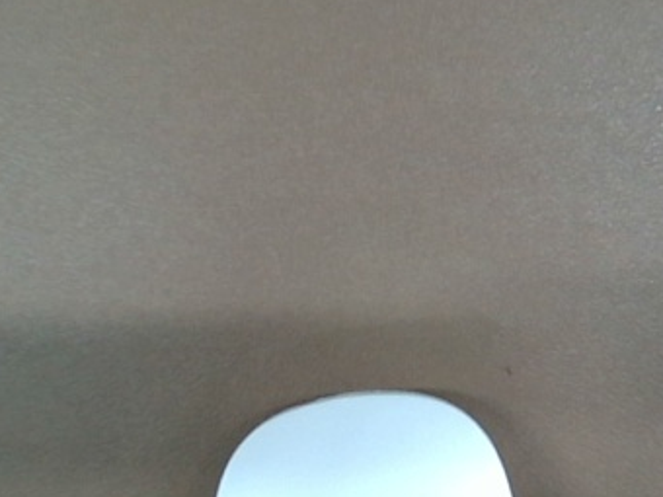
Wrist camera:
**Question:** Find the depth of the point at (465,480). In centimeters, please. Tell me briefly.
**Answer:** Roughly 13.9 centimeters from the viewpoint.

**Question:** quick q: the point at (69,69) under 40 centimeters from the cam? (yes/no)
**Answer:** Yes

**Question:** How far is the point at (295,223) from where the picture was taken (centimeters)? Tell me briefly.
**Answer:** It's about 15.1 centimeters away.

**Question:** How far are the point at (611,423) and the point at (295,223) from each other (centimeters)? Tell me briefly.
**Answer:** They're about 7.4 centimeters apart.

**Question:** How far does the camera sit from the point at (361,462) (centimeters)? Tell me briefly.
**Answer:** Depth: 14.1 centimeters.

